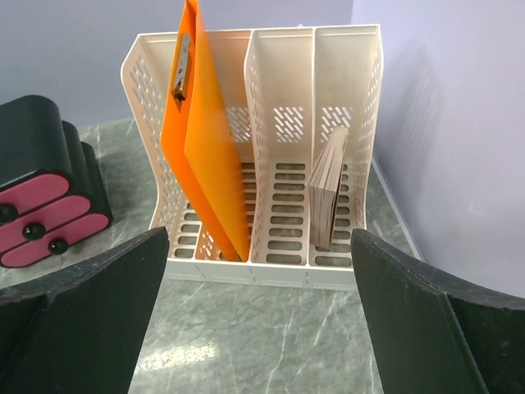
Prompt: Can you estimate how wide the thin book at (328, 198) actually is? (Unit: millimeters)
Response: 37 millimeters

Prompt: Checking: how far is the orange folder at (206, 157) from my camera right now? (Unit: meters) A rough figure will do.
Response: 0.35 meters

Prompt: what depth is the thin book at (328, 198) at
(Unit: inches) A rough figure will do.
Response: 16 inches

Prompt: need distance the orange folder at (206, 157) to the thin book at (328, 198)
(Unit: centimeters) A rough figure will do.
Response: 16 centimeters

